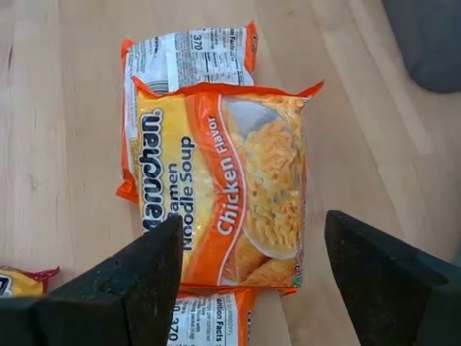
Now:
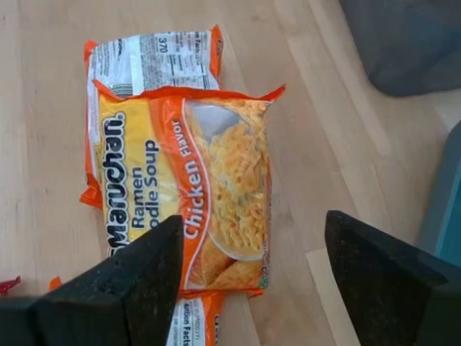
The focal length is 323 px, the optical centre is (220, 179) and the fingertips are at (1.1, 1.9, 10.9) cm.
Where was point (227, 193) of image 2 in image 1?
[262, 190]
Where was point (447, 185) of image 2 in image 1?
out of view
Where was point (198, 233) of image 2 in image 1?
[233, 229]
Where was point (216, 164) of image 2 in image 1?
[252, 160]
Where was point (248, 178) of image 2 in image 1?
[284, 175]
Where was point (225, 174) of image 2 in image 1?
[261, 171]
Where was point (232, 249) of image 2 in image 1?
[266, 246]
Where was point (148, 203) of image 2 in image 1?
[183, 199]
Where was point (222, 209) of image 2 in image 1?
[257, 206]
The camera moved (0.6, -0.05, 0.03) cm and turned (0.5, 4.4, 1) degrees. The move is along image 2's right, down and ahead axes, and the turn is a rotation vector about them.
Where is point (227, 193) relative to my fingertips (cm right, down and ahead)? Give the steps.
In image 1: (262, 190)
Lens distortion: small
Without the rotation = (262, 190) rotated by (-0.5, -4.4, -1) degrees = (237, 192)
Disparity in x = 237 - 227 = 10 px
Pixels from centre = 237 - 220 = 17 px
Depth = (focal length * move right - pixels from centre * move ahead) / disparity = (323 * 0.6 - 17 * 0.03) / 10 = (193.8 - 0.51) / 10 = 193.29 / 10 = 19.3 cm
Right of the camera = (x - centre x) * depth / focal length = (227 - 220) * 19.3 / 323 = 0.4 cm
Down from the camera = (y - centre y) * depth / focal length = (193 - 179) * 19.3 / 323 = 0.8 cm
Offset = (right, down, depth) - fingertips = (0.4, 0.8, 19.3) - (1.1, 1.9, 10.9) = (-0.7, -1.1, 8.4) cm
Would closing now pinch that exact spot? no
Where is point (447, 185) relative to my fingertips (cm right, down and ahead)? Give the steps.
In image 1: out of view, so can't triangulate
Depth: about 20.1 cm
Right of the camera: about 14.3 cm
Down from the camera: about 0.4 cm
Offset = (right, down, depth) - fingertips = (14.3, 0.4, 20.1) - (1.1, 1.9, 10.9) = (13.2, -1.5, 9.2) cm
Would closing now pinch that exact spot? no
